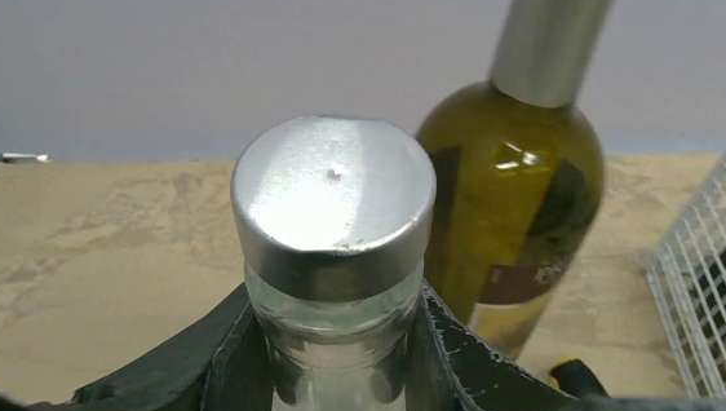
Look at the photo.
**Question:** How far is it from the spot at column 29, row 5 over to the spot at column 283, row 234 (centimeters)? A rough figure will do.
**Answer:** 38 cm

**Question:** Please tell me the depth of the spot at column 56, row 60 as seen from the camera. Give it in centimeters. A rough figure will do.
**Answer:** 40 cm

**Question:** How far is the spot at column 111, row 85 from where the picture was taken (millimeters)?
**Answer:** 418 mm

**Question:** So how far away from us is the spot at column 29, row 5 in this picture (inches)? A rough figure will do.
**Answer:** 14 in

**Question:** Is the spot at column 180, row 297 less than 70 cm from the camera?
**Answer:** yes

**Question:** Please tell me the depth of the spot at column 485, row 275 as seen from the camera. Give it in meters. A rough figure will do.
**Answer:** 0.20 m

